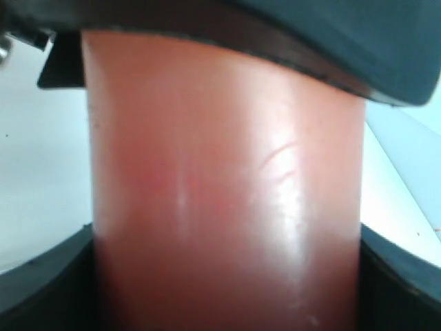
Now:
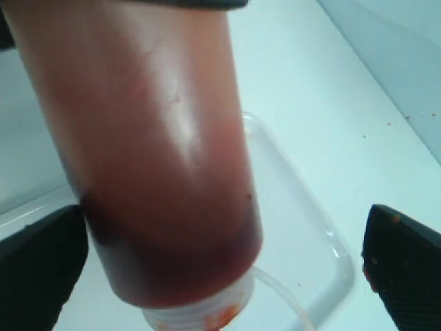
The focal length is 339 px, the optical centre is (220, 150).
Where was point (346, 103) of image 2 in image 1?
[379, 204]
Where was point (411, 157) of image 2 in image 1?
out of view
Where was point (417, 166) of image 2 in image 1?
out of view
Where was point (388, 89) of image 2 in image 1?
[421, 197]
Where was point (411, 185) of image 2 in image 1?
out of view
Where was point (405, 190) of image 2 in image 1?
out of view
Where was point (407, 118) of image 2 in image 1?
[439, 232]
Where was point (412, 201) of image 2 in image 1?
out of view
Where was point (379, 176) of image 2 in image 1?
hidden
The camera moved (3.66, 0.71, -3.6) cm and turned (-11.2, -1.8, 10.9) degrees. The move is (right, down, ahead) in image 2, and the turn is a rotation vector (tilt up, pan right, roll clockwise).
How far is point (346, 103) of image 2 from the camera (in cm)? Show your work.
In image 1: (379, 204)
Lens distortion: small
Without the rotation = (379, 204) rotated by (11.2, 1.8, -10.9) degrees = (393, 106)
Disparity in x = 393 - 346 = 47 px
Pixels from centre = 393 - 220 = 173 px
Depth = (focal length × move right - pixels from centre × move ahead) / disparity = (339 × 3.66 - 173 × (-3.6)) / 47 = (1240.74 - (-622.8)) / 47 = 1863.54 / 47 = 39.6 cm
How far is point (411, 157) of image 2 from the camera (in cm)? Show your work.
In image 1: out of view, so can't triangulate
Depth by eye ≈ 41.4 cm
